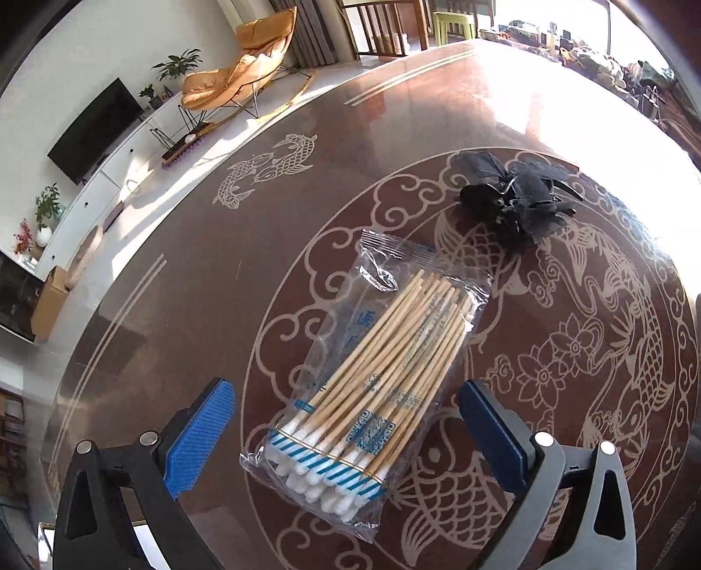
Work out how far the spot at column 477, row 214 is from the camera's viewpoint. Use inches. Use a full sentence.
The z-distance from the camera to the spot at column 477, row 214 is 6.4 inches.
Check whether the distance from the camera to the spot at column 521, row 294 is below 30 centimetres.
Yes.
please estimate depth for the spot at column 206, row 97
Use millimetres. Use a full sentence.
The spot at column 206, row 97 is at a depth of 987 millimetres.
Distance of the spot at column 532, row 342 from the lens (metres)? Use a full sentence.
From where the picture was taken, the spot at column 532, row 342 is about 0.125 metres away.
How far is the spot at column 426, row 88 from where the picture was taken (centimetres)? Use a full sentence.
From the lens, the spot at column 426, row 88 is about 25.2 centimetres away.
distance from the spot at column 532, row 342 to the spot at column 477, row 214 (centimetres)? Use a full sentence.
Taking depth into account, the spot at column 532, row 342 and the spot at column 477, row 214 are 9.3 centimetres apart.
